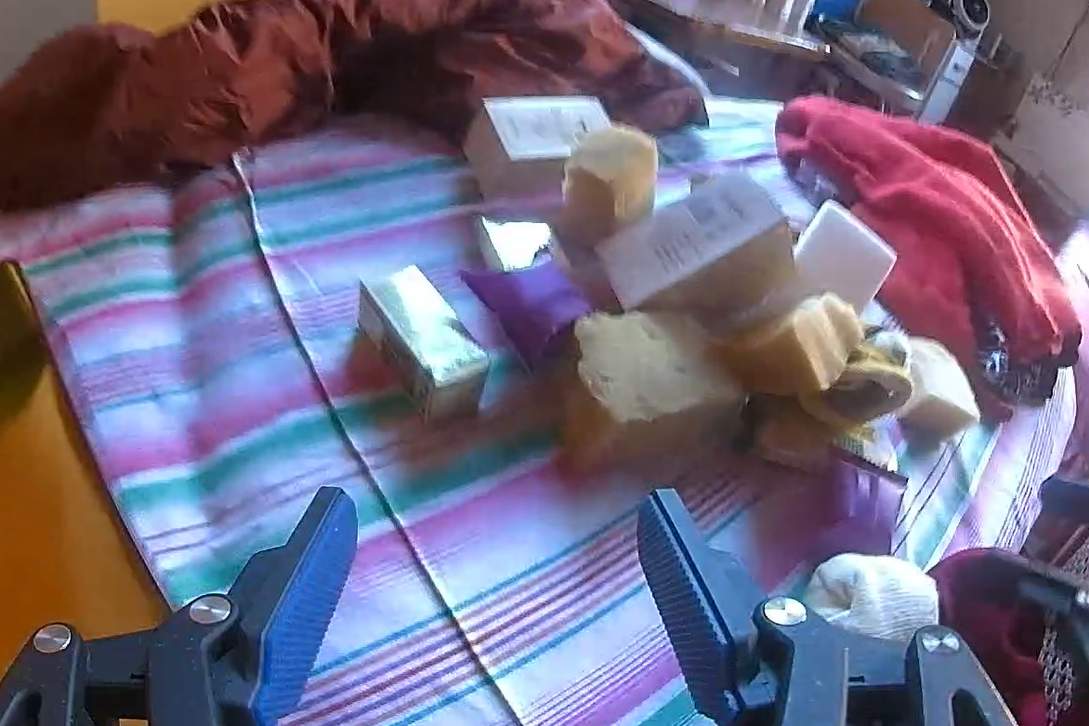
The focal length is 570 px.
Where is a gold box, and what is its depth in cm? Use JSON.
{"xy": [426, 350], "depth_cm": 24.4}
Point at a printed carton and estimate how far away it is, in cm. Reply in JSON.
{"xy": [695, 244], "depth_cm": 27.6}
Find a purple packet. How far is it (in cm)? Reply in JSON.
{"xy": [527, 303], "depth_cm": 25.5}
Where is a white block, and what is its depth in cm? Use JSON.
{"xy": [844, 257], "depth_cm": 29.5}
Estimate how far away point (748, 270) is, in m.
0.27
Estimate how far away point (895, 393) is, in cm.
24.7
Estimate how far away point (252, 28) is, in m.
0.31
